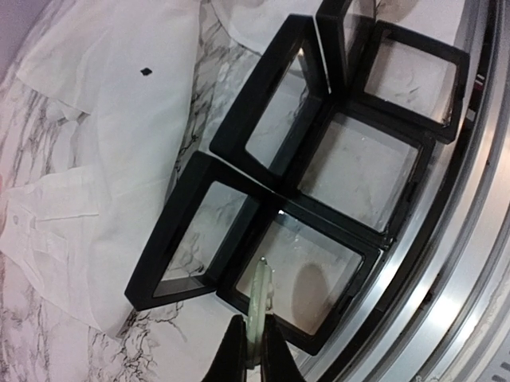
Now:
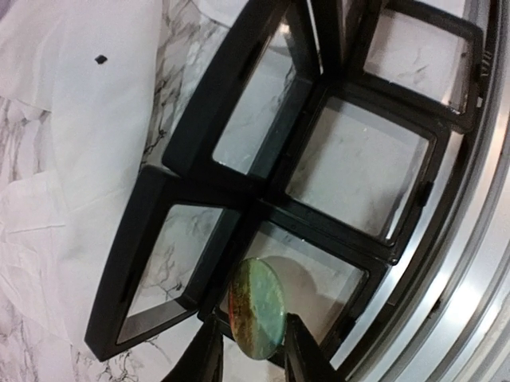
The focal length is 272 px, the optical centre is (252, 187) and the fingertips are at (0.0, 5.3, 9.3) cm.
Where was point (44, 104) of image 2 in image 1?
[84, 106]
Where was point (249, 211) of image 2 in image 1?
[266, 202]
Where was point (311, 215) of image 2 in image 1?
[318, 207]
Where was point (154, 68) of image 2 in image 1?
[191, 82]
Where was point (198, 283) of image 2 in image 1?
[220, 261]
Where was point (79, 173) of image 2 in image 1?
[122, 165]
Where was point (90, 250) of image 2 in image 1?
[126, 231]
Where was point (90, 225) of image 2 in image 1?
[128, 209]
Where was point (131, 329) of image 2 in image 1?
[164, 289]
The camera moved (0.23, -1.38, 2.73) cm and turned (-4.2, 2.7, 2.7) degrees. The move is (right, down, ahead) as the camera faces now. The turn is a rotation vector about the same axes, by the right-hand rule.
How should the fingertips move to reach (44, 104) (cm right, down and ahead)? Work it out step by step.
Match in image 1: (84, 106)
Lens distortion: too large to triangulate
Depth by eye ≈ 17.7 cm
Right of the camera ≈ -17.8 cm
Down from the camera ≈ -7.1 cm
From the fingertips = (right, down, depth) − fingertips = (-17.8, -7.1, 17.7) − (0.0, 5.3, 9.3) = (-17.8, -12.4, 8.4) cm
Between the fingers? no
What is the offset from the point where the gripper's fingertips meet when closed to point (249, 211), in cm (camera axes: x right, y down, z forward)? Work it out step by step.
Match in image 1: (266, 202)
Lens distortion: small
With the camera's turn undone = (266, 202) rotated by (4.2, -2.7, -2.7) degrees = (253, 182)
Disparity in y = 182 − 211 = -29 px
Pixels from centre = 182 − 187 = -5 px
Depth = (focal length × move down − pixels from centre × move ahead) / disparity = (272 × (-1.38) − (-5) × 2.73) / (-29) = (-375.36 − (-13.65)) / (-29) = -361.71 / (-29) = 12.5 cm
Right of the camera = (x − centre x) × depth / focal length = (249 − 252) × 12.5 / 272 = -0.1 cm
Down from the camera = (y − centre y) × depth / focal length = (211 − 187) × 12.5 / 272 = 1.1 cm
From the fingertips = (right, down, depth) − fingertips = (-0.1, 1.1, 12.5) − (0.0, 5.3, 9.3) = (-0.1, -4.2, 3.2) cm
Between the fingers? no
